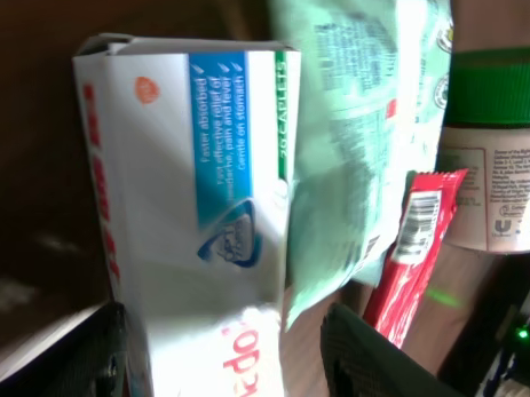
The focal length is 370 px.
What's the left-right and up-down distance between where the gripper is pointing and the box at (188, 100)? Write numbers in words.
Left: zero centimetres and up: six centimetres
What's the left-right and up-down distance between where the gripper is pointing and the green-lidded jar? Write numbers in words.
Right: twelve centimetres and up: three centimetres
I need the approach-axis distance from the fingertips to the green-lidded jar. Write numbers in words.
Seven centimetres
